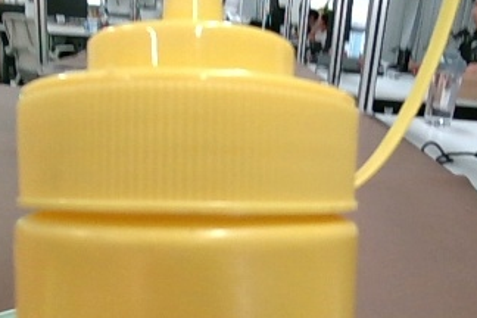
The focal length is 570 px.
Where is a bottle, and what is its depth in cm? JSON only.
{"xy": [186, 242], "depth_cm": 8.0}
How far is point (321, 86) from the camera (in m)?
0.090
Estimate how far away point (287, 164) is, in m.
0.086
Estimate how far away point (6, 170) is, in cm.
82.6
